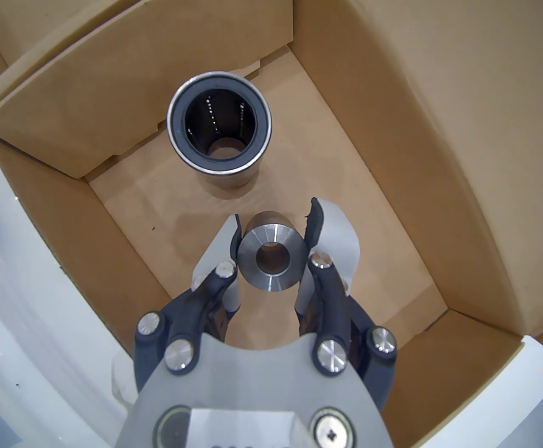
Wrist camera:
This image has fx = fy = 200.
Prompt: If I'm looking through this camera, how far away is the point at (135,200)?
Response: Approximately 6 in.

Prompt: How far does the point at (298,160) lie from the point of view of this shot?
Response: Its depth is about 6 in.

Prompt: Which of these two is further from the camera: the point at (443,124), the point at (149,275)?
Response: Farther: the point at (149,275)

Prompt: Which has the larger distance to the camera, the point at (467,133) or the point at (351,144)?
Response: The point at (351,144) is farther.

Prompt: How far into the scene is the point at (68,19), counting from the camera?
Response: About 3 in.

